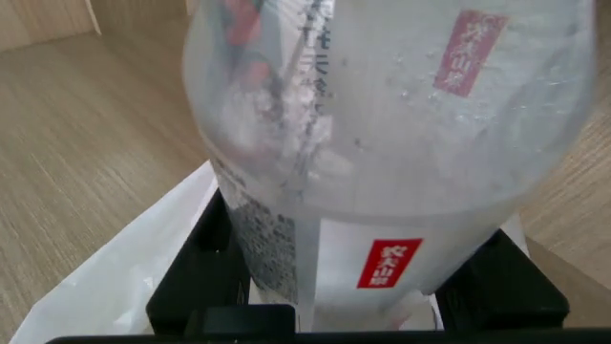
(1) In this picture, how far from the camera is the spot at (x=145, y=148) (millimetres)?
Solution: 293 millimetres
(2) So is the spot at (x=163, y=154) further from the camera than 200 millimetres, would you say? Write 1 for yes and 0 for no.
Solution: 1
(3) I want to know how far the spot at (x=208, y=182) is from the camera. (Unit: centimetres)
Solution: 26.7 centimetres
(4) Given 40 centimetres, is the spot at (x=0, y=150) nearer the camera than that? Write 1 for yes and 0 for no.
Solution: 1
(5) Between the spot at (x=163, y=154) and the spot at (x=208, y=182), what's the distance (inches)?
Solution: 2.4 inches
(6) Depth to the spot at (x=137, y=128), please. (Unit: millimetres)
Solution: 307 millimetres
